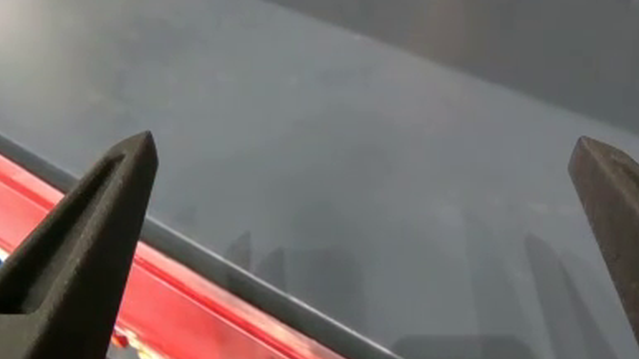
Find the distance between the shelf board @ column 348, row 86 and the camera.
roughly 23.4 centimeters
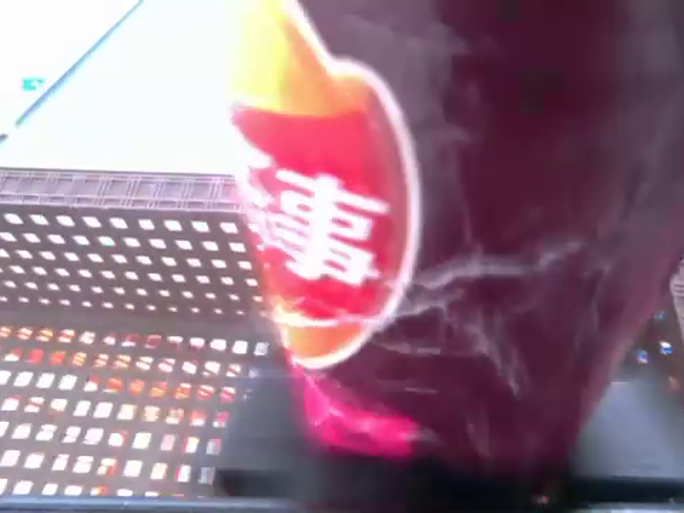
Find the distance between the spot at pixel column 260, row 341 and the camera.
roughly 22.2 centimeters
